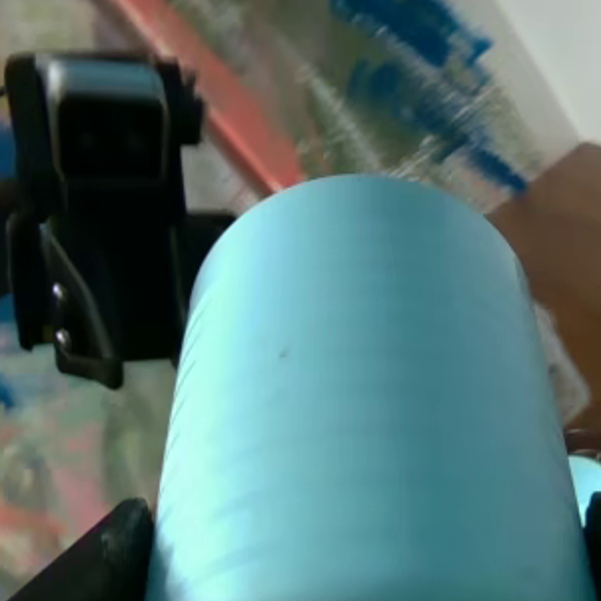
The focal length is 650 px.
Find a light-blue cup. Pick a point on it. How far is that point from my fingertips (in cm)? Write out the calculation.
Where the fingertips would meet: pixel (380, 552), depth ≈ 9.5 cm
Light-blue cup: pixel (368, 550), depth ≈ 6.9 cm
Forward = object depth − fingertip depth = 6.9 − 9.5 = -2.6 cm
Right of the fingertips ≈ -0.1 cm
Down from the fingertips ≈ -1.0 cm
Total distance = √(forward² + right² + down²) = √((-2.6)² + (-0.1)² + (-1.0)²) = 2.8 cm
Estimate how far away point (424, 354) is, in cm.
8.7
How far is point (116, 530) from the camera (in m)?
0.084
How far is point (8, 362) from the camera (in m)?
1.013
